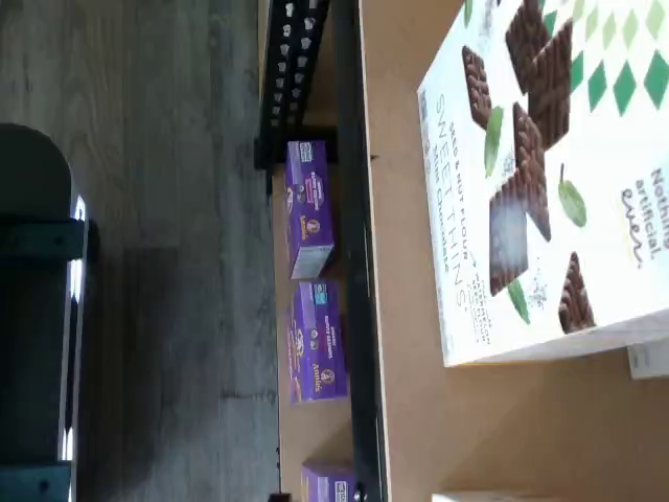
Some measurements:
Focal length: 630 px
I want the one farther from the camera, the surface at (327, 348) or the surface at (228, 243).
the surface at (228, 243)
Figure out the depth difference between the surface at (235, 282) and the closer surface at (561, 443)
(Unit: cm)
72.0 cm
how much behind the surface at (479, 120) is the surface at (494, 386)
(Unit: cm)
5.3 cm
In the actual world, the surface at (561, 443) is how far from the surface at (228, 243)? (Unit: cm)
79.8 cm
